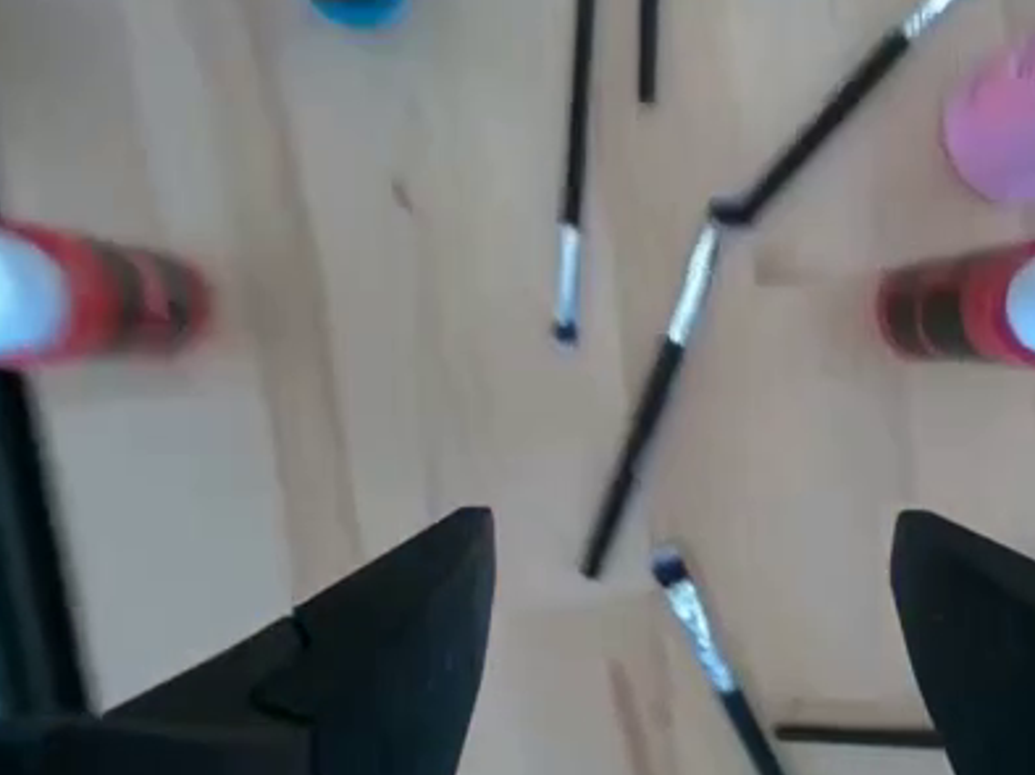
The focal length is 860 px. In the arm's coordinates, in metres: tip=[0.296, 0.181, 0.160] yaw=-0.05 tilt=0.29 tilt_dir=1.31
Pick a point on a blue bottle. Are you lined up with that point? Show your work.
Blue bottle: at (361, 1)
Spot straight below the gripper: (624, 416)
Gap right in the picture ≈ -0.079 m
Gap up in the picture ≈ 0.125 m
Picture right, in the arm's axes = (cos(yaw), sin(yaw)) = (cos(-0.05), sin(-0.05)) = (0.999, -0.050)
Picture up, in the arm's axes = (-sin(yaw), cos(yaw)) = (0.050, 0.999)
Move = gap right · picture right + gap up · picture up = -0.079 · (0.999, -0.050) + 0.125 · (0.050, 0.999) = (-0.073, 0.129) m
Goal = tip + move = (0.296, 0.181) + (-0.073, 0.129) = (0.223, 0.310) m
Length of the move = √((-0.073)² + 0.129²) = 0.148 m
Lined up (within 0.02 m)? 0.148 ≥ 0.02, so no
